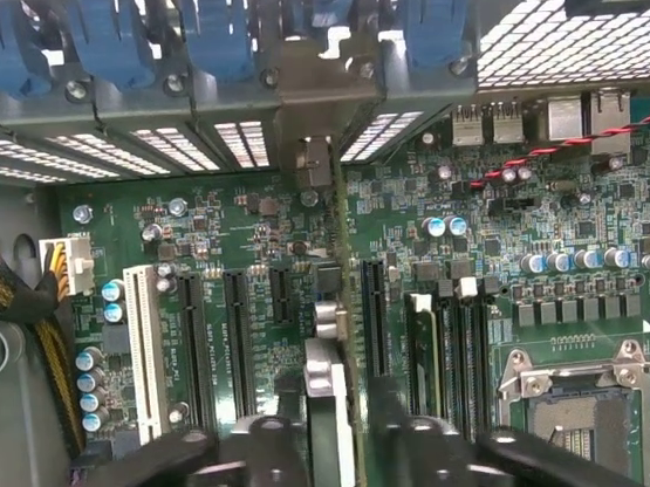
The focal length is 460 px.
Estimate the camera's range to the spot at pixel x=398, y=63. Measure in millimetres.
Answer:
100 millimeters
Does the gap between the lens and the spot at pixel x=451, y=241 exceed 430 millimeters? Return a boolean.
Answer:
False
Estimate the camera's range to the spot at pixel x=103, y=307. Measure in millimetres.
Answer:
201 millimeters
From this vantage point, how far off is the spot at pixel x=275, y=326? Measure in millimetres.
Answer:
208 millimeters
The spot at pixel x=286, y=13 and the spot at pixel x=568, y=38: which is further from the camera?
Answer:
The spot at pixel x=568, y=38
